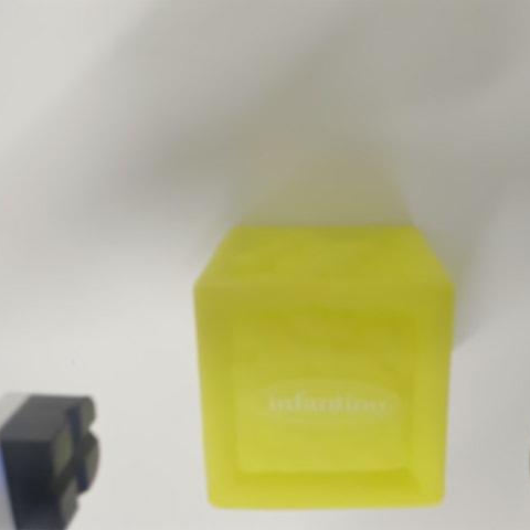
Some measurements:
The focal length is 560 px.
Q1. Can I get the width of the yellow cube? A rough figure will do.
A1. Around 56mm across.

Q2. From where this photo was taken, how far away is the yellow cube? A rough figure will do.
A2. I'd say 122mm.

